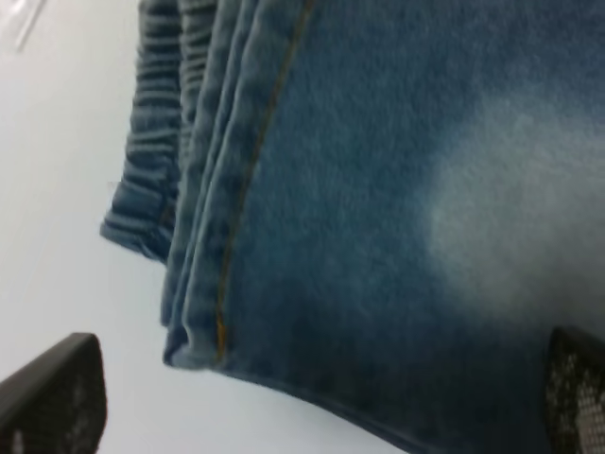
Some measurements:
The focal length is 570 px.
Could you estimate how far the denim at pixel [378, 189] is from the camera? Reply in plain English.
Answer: About 22.5 cm.
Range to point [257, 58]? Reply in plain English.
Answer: The depth is 20.3 cm.
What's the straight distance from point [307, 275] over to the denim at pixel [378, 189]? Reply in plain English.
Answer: Close to 4.5 cm.
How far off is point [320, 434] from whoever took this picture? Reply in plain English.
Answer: Estimated at 28.4 cm.
